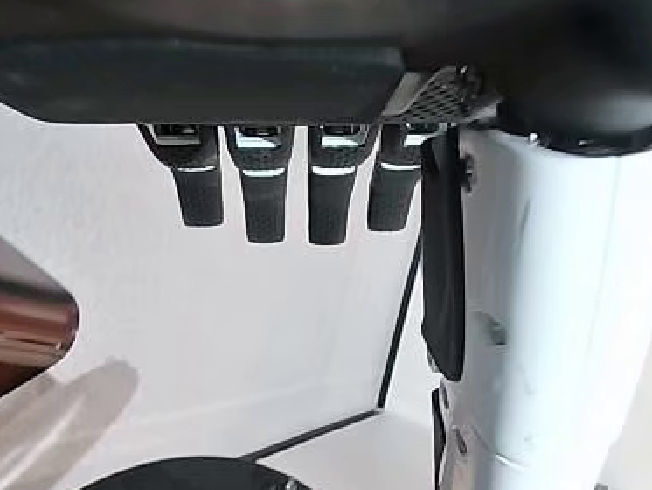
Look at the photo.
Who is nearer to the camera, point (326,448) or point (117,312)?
Point (117,312) is closer.
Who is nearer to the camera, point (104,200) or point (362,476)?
Point (104,200) is closer.
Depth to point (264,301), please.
114.9 cm.
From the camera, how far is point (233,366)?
It's about 110.8 cm away.
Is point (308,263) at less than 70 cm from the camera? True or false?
False.
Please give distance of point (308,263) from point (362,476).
Roughly 50.4 cm.
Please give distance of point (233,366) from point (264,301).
About 14.5 cm apart.
